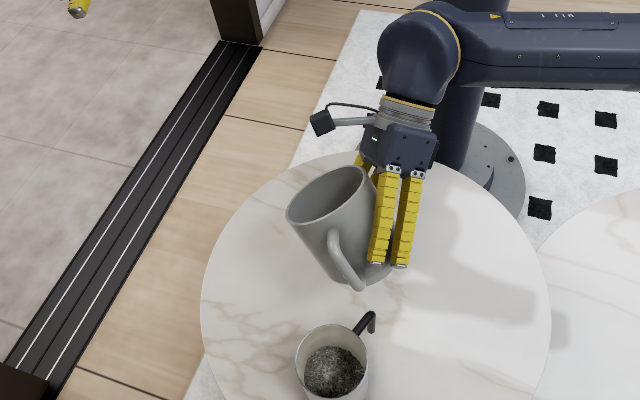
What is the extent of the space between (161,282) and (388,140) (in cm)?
106.2

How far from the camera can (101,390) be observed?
1.21 m

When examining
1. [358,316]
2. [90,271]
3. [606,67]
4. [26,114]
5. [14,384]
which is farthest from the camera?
[26,114]

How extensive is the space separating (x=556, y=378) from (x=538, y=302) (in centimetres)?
11.7

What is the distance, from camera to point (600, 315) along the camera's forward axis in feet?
2.48

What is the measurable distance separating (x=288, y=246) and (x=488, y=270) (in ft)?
1.10

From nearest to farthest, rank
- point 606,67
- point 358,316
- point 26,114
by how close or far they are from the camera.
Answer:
point 606,67
point 358,316
point 26,114

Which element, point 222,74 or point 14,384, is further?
point 222,74

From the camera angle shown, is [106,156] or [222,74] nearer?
[106,156]

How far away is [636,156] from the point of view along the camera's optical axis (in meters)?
1.46

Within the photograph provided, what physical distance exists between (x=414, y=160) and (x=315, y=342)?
293 mm

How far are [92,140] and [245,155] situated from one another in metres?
0.59

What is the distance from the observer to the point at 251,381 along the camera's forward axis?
68.6 centimetres

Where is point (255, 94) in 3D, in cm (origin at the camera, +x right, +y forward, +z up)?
(-24.6, 176.8, 40.3)

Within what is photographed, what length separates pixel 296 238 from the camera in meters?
0.81

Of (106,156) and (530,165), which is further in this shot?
(106,156)

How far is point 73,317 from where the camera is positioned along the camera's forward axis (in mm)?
1324

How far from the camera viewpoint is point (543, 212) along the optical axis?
1.38m

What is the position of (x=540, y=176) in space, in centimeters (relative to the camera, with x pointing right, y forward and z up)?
(69.0, 145.0, 7.4)

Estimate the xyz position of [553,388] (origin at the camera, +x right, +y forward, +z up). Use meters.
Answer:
(0.354, 0.702, -0.285)

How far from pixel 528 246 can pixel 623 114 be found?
3.611 ft

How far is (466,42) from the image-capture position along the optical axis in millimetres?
483

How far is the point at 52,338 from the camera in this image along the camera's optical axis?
1.29m
